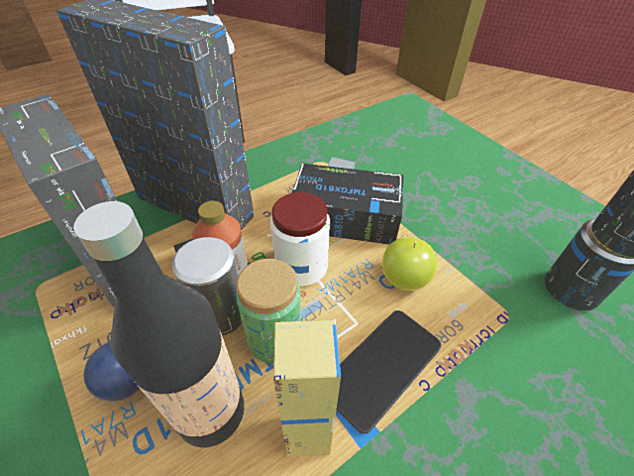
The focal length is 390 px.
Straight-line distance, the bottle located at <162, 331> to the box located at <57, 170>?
Around 0.215 meters.
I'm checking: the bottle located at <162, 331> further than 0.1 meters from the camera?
Yes.
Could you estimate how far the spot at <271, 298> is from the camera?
Around 0.383 meters.
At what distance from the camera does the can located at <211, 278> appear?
Around 0.408 meters.
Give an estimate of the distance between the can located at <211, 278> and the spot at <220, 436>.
Around 0.163 meters.
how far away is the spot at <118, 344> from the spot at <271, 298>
Around 0.149 meters.
